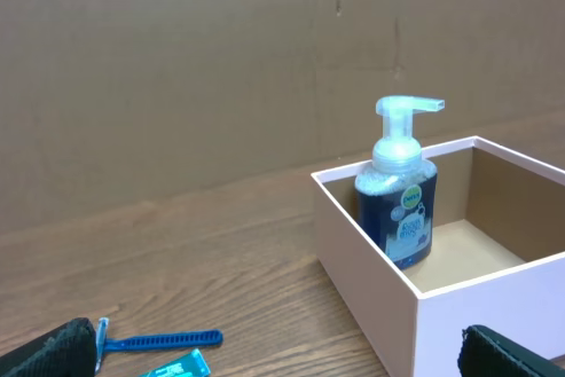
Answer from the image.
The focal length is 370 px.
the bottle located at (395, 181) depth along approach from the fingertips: 22.4 centimetres
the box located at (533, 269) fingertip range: 18.3 centimetres
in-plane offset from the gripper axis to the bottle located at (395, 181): 9.8 centimetres right; 4.9 centimetres down
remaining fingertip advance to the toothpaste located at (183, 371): 13.1 centimetres
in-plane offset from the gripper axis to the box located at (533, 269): 14.3 centimetres right; 5.2 centimetres down
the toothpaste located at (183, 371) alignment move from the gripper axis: 7.6 centimetres left; 17.1 centimetres down
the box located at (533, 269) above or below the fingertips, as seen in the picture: above
